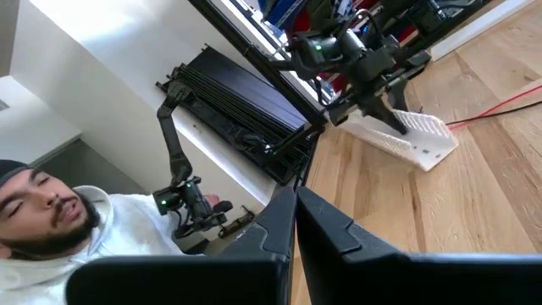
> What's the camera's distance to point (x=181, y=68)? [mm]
2120
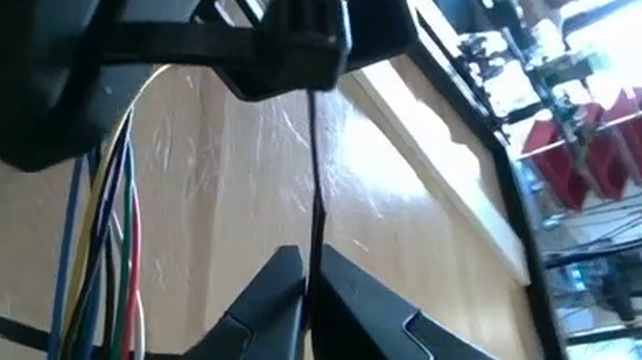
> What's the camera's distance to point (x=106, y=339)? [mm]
151
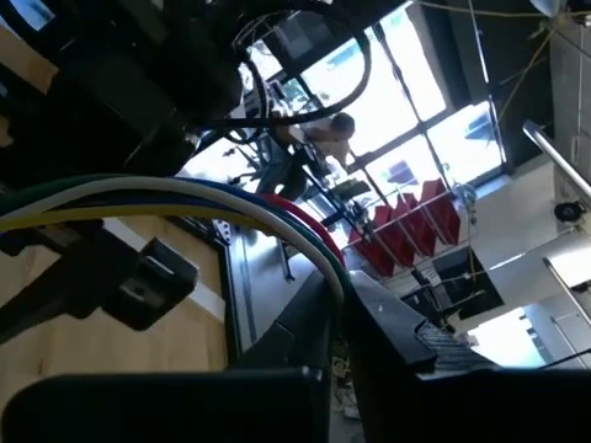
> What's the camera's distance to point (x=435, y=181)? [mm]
4722
